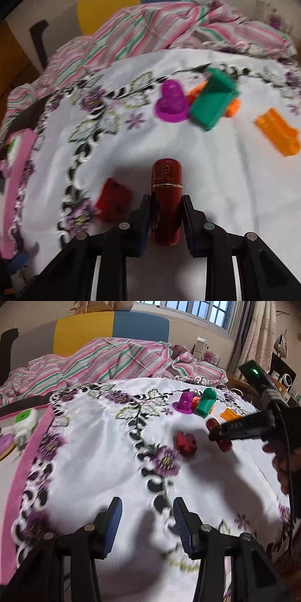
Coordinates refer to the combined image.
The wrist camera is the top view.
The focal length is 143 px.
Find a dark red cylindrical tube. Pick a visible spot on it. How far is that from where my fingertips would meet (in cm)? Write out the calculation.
Where the fingertips would meet: pixel (167, 200), depth ~ 12.9 cm
Dark red cylindrical tube: pixel (166, 185), depth ~ 10.9 cm
Ahead = object depth - fingertip depth = 10.9 - 12.9 = -2.0 cm
Right of the fingertips ~ -0.1 cm
Down from the fingertips ~ -1.8 cm
Total distance = sqrt(ahead**2 + right**2 + down**2) = sqrt((-2.0)**2 + (-0.1)**2 + (-1.8)**2) = 2.7 cm
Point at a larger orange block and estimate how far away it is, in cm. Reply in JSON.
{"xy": [279, 134], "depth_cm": 12.9}
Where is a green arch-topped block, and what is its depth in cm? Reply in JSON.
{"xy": [213, 102], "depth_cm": 14.1}
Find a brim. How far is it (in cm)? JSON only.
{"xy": [172, 117], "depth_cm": 18.1}
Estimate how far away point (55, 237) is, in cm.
13.1
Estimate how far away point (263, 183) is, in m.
0.130
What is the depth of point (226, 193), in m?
0.133
